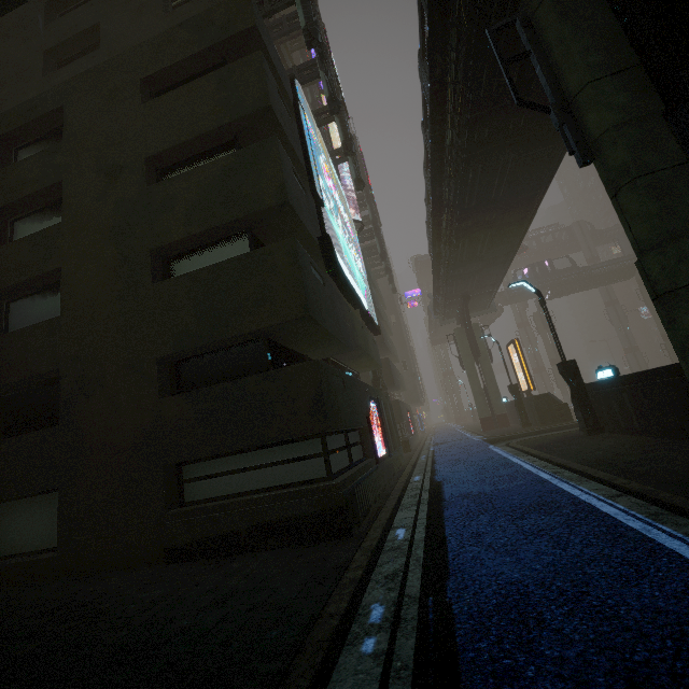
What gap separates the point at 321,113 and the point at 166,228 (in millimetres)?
12457

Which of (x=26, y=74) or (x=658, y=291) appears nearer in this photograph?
(x=658, y=291)

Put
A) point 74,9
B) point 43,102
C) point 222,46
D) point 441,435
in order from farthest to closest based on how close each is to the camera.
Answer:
point 441,435
point 74,9
point 43,102
point 222,46

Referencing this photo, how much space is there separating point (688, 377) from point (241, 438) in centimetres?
766

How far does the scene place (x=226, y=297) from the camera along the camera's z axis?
8227mm

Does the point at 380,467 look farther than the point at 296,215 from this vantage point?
Yes

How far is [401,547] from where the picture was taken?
5555 millimetres

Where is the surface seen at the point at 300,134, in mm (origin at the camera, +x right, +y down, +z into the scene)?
(-1378, -6653, 10891)

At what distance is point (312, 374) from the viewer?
7297 millimetres

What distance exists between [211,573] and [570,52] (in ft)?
35.4

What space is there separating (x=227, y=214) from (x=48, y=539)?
31.2 feet

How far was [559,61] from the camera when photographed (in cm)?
593

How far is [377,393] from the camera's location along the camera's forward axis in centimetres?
1463

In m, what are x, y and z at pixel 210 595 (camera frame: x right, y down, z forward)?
(-1.95, 3.67, 5.02)

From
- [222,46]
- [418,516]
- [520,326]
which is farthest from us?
[520,326]

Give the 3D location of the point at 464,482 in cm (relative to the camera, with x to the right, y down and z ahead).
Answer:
(334, 385, 958)

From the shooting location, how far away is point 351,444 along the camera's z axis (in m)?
9.41

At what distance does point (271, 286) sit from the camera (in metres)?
7.98

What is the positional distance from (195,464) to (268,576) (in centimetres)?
371

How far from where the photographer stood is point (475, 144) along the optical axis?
41.4 feet

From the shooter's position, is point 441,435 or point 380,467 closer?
point 380,467

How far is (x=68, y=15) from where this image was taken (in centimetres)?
1487

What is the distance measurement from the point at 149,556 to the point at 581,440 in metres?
14.1
